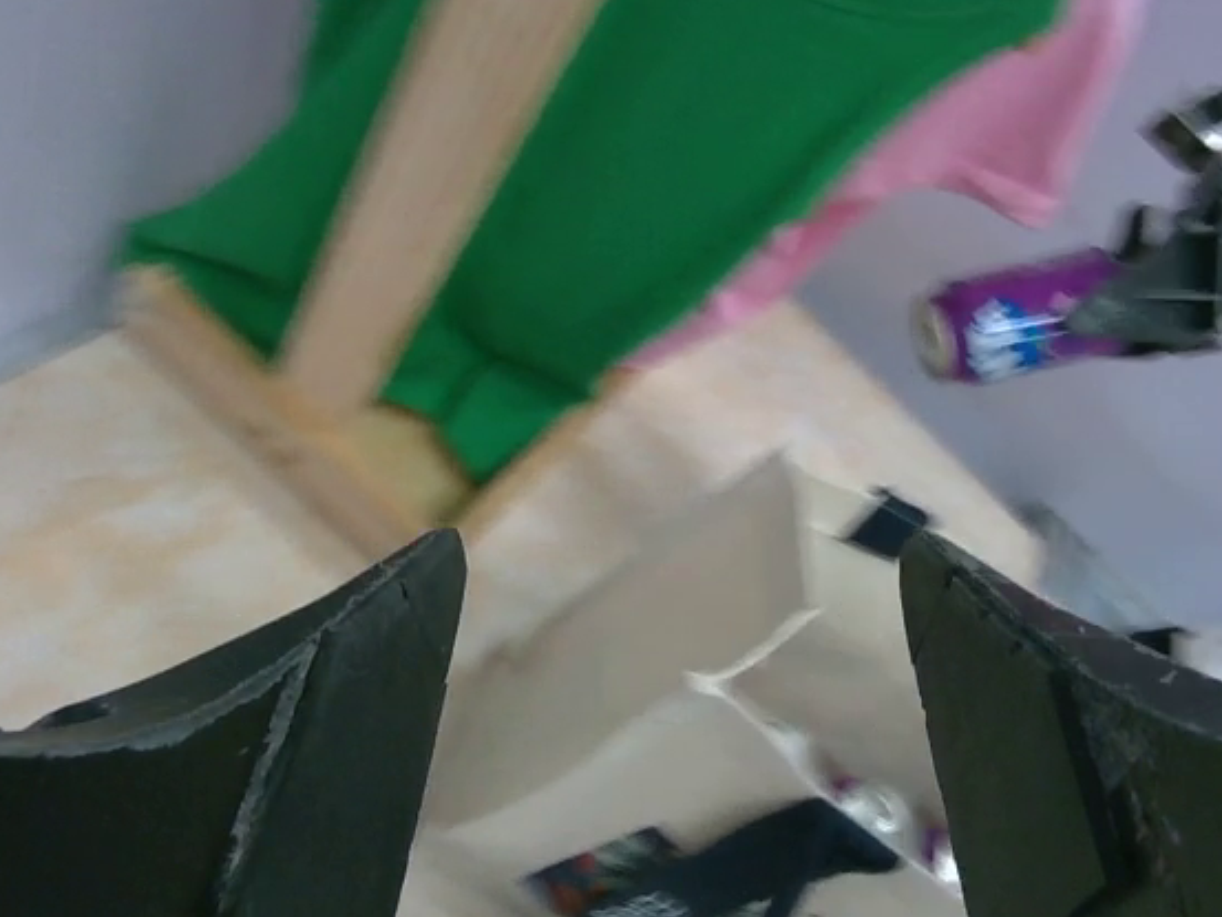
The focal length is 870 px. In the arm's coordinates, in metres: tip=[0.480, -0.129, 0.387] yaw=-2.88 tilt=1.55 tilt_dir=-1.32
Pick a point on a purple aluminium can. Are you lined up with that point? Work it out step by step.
Purple aluminium can: pixel (991, 328)
Going straight down, the gripper lands at: (298, 911)
Error right in the image ≈ 0.255 m
Error up in the image ≈ 0.282 m
Image right, in the arm's axes = (cos(yaw), sin(yaw)) = (cos(-2.88), sin(-2.88)) = (-0.966, -0.259)
Image up, in the arm's axes = (-sin(yaw), cos(yaw)) = (0.259, -0.966)
Move = error right * image right + error up * image up = 0.255 * (-0.966, -0.259) + 0.282 * (0.259, -0.966) = (-0.173, -0.338) m
Target = tip + move = (0.480, -0.129) + (-0.173, -0.338) = (0.307, -0.467) m
Distance to move = sqrt((-0.173)^2 + (-0.338)^2) = 0.380 m
Lined up (within 0.02 m)? 0.380 >= 0.02, so no
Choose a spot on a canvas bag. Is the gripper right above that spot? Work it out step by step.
Canvas bag: pixel (608, 728)
Going straight down, the gripper lands at: (298, 911)
Error right in the image ≈ 0.078 m
Error up in the image ≈ 0.048 m
Image right, in the arm's axes = (cos(yaw), sin(yaw)) = (cos(-2.88), sin(-2.88)) = (-0.966, -0.259)
Image up, in the arm's axes = (-sin(yaw), cos(yaw)) = (0.259, -0.966)
Move = error right * image right + error up * image up = 0.078 * (-0.966, -0.259) + 0.048 * (0.259, -0.966) = (-0.063, -0.067) m
Target = tip + move = (0.480, -0.129) + (-0.063, -0.067) = (0.417, -0.196) m
Distance to move = sqrt((-0.063)^2 + (-0.067)^2) = 0.092 m
Lined up (within 0.02 m)? 0.092 >= 0.02, so no
